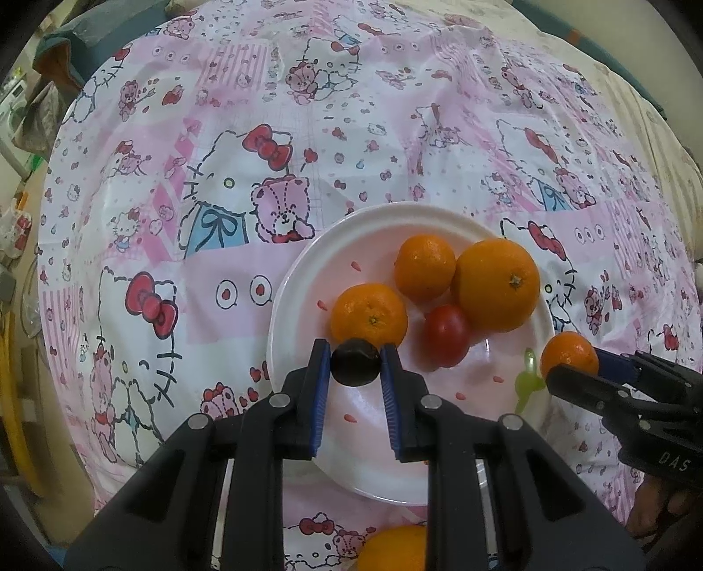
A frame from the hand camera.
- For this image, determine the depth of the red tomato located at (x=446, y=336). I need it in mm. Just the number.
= 157
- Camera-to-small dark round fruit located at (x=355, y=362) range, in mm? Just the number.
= 116
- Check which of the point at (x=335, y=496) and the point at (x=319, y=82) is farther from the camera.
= point at (x=319, y=82)
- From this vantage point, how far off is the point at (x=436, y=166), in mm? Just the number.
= 222
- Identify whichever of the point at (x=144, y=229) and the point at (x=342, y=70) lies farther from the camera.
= point at (x=342, y=70)
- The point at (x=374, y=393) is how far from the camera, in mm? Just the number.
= 159
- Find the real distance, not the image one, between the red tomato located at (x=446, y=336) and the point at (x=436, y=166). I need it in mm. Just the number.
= 154
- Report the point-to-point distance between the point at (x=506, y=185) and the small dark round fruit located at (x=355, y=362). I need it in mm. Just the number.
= 224
